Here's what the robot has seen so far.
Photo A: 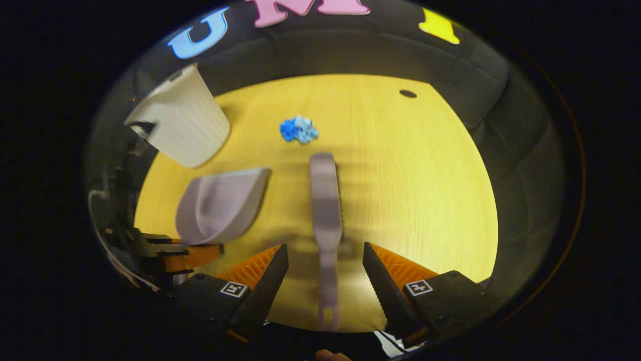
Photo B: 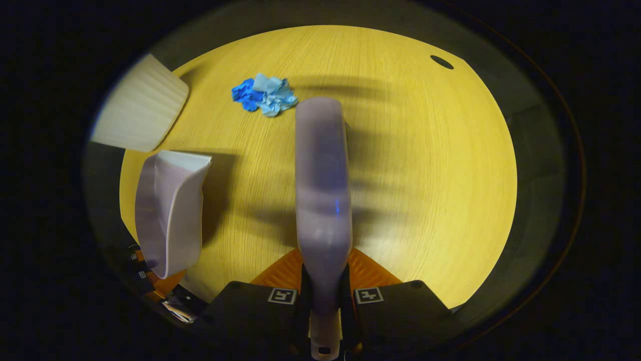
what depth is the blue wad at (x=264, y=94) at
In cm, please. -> Approximately 14.1cm
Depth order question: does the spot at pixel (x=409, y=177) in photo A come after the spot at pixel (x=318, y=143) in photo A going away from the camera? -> No
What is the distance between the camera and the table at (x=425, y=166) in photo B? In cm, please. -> Approximately 13.2cm
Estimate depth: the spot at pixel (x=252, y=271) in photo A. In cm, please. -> Approximately 9.5cm
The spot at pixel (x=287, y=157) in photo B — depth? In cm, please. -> Approximately 15.2cm
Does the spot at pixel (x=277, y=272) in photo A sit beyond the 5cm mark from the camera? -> Yes
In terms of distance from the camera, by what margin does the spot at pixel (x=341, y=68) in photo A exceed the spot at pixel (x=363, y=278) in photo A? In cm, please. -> Approximately 20.5cm
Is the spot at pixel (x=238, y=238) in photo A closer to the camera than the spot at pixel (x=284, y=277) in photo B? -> No
